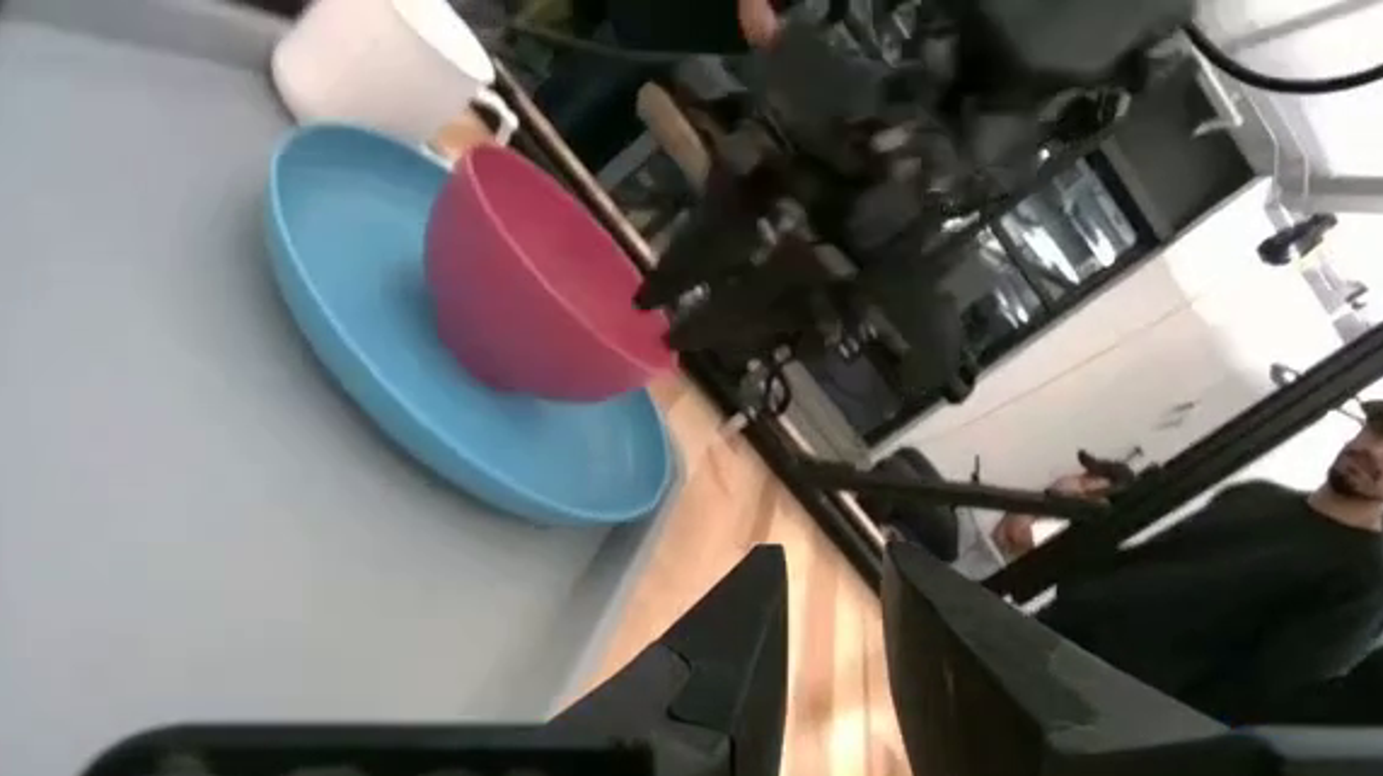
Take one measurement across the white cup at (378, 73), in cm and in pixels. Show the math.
Actual size ≈ 11.5 cm
Endpoints: (274, 73), (492, 73)
Size in the image = 492 − 274 = 218 px
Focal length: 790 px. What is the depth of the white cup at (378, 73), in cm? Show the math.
Distance = focal length × actual size / size in the image = 790 × 11.5 / 218 = 41.7 cm
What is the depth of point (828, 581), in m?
0.73
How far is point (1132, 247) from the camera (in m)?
3.87
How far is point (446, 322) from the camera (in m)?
0.39
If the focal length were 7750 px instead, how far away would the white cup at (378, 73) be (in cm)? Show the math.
Distance = focal length × actual size / size in the image = 7750 × 11.5 / 218 = 408.8 cm
